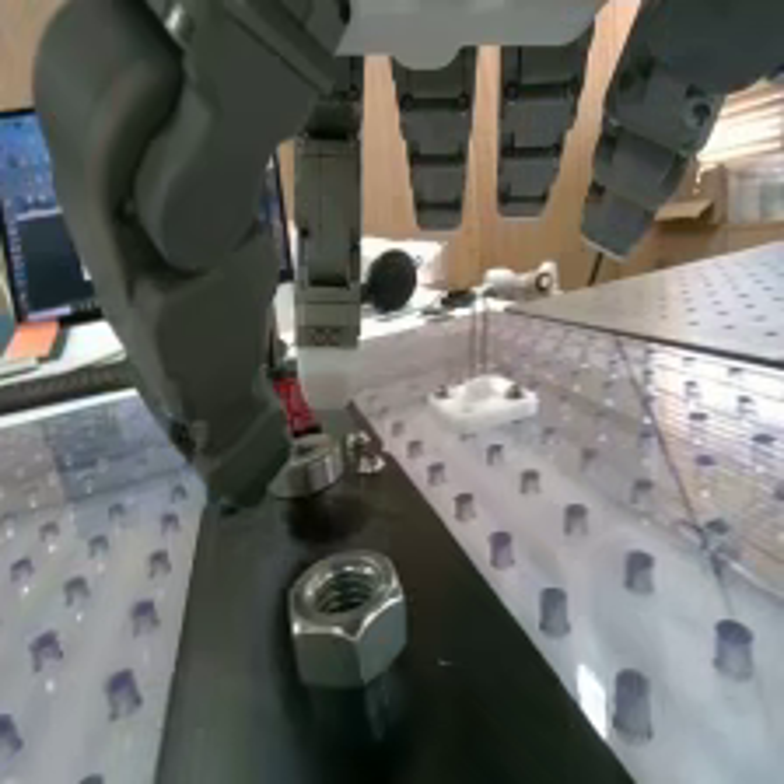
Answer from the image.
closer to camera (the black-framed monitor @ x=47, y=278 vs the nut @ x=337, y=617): the nut
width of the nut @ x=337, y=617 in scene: 0.7 in
